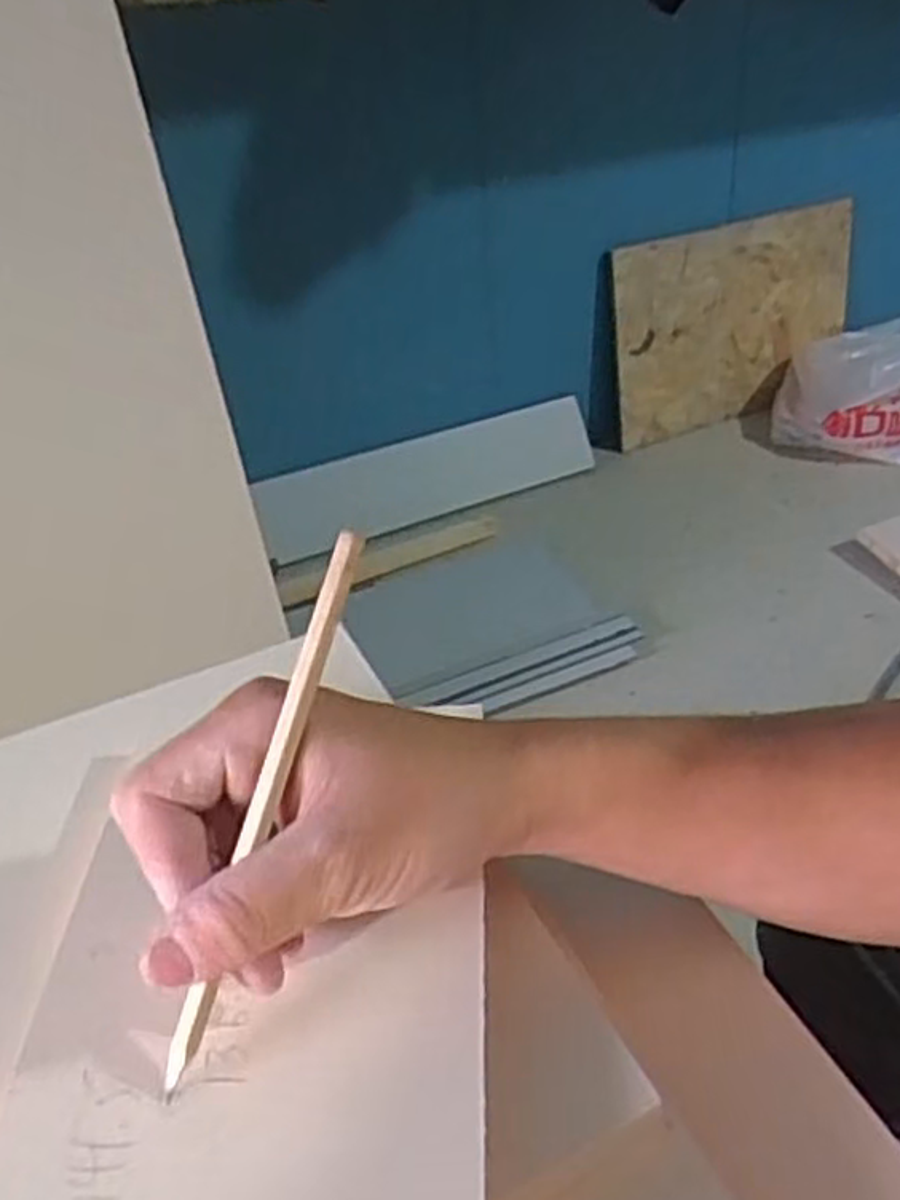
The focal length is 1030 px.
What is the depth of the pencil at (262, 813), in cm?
28.6
